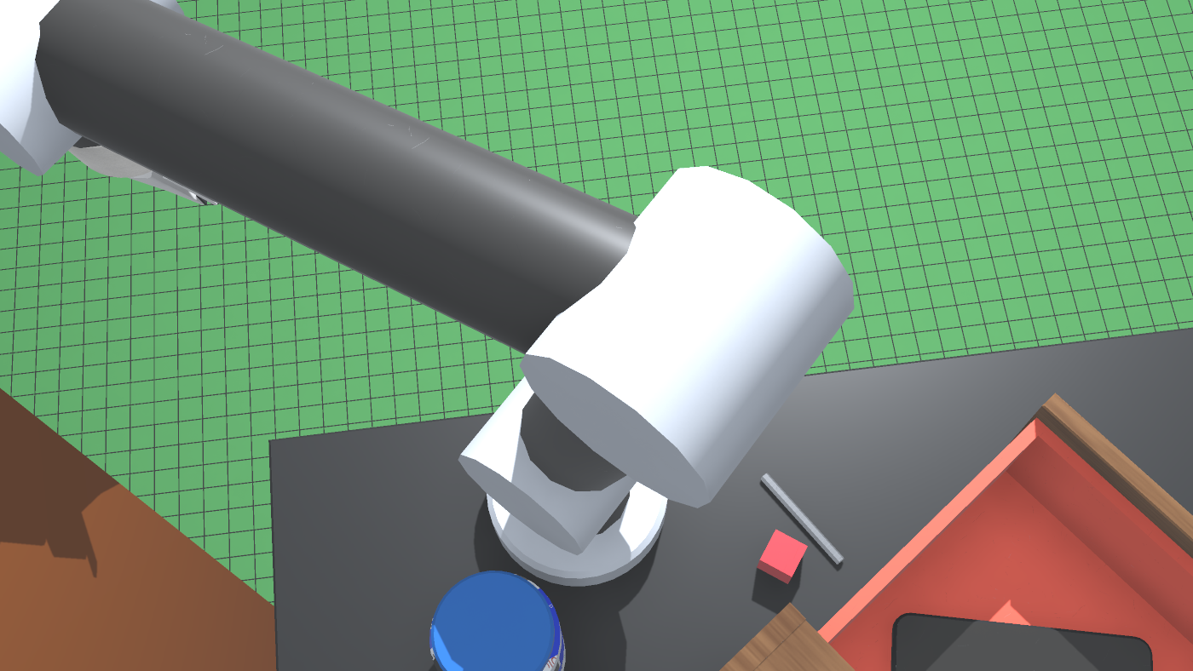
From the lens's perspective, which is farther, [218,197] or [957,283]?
[957,283]

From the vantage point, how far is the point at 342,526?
998 millimetres

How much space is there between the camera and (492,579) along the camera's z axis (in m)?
0.874

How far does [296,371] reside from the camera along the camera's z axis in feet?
6.255

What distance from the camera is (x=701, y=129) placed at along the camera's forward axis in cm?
203.8

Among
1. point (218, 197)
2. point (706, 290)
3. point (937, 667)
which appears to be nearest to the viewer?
point (706, 290)

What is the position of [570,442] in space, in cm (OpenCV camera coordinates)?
(-1.3, 5.5, 70.6)

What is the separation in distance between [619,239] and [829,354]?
1372 millimetres

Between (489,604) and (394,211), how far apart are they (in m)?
0.359

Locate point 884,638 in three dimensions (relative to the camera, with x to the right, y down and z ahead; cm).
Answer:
(17.6, 18.5, 83.8)

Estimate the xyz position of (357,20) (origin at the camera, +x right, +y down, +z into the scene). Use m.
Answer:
(-0.370, -0.489, 2.122)

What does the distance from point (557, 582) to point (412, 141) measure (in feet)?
1.497

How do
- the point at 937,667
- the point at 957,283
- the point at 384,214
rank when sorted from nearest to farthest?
the point at 384,214 → the point at 937,667 → the point at 957,283

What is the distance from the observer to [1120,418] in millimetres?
1017

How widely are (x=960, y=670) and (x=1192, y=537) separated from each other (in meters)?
0.155

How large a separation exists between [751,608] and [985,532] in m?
0.187

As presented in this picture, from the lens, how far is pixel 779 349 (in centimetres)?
54.8

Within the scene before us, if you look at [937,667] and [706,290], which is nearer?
[706,290]

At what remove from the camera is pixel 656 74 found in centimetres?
207.5

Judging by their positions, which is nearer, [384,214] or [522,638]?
[384,214]

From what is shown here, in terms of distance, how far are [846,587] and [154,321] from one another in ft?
4.170

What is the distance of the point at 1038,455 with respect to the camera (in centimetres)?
82.5

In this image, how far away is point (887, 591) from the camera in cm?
84.9
